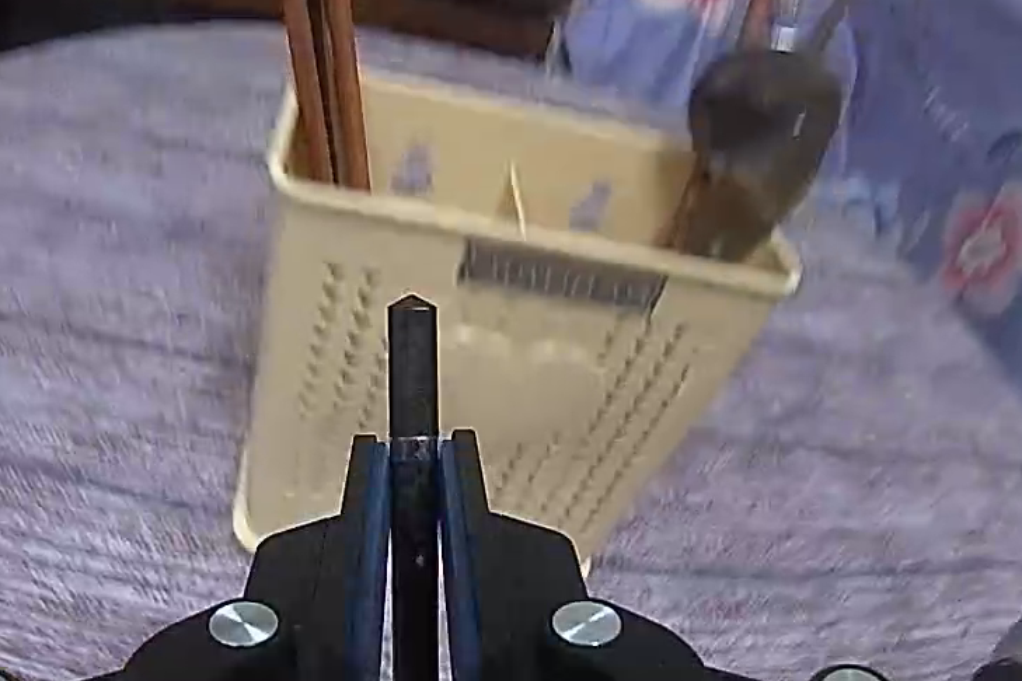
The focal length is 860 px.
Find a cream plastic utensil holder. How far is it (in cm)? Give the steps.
Pixel: (588, 346)
Endpoints: (263, 305), (746, 350)
Apparent size = √((746 − 263)² + (350 − 305)²) = 485 px
True size ≈ 13.2 cm
Depth = focal length × true size / apparent size = 860 × 13.2 / 485 = 23.4 cm
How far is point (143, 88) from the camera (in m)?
0.528
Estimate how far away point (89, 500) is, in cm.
28.3
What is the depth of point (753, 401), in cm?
41.3
